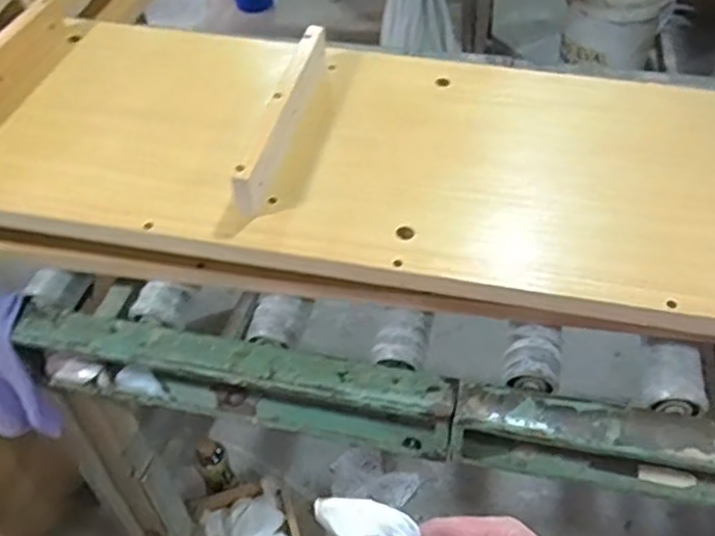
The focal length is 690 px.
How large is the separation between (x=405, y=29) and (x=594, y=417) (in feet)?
4.823

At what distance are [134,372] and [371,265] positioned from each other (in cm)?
35.0

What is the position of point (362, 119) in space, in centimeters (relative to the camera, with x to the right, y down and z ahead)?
(0.6, -18.3, 85.4)

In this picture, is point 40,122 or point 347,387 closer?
point 347,387

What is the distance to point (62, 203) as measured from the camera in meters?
0.750

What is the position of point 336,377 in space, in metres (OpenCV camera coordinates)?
(-0.023, 0.118, 0.747)

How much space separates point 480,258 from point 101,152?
461 mm

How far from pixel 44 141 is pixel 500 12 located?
7.122 ft

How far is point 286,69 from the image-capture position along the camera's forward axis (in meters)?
0.863

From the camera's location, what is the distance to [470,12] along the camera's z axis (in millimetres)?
1778

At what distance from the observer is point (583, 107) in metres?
0.867

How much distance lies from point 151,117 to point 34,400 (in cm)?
38.4

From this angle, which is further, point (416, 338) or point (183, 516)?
point (183, 516)

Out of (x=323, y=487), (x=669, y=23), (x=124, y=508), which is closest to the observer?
(x=124, y=508)

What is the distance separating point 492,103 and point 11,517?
44.14 inches

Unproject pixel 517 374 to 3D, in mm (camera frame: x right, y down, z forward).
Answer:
(171, 114, 736)

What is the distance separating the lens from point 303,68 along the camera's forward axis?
0.873m

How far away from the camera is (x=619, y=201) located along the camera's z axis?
762 millimetres

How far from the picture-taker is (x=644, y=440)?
0.667m

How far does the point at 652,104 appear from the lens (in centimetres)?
87.8

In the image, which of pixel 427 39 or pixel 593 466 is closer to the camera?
pixel 593 466

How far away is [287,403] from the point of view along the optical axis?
0.821 metres

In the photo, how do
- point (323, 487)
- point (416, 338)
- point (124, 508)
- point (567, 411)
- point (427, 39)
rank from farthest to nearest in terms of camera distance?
point (427, 39)
point (323, 487)
point (124, 508)
point (416, 338)
point (567, 411)
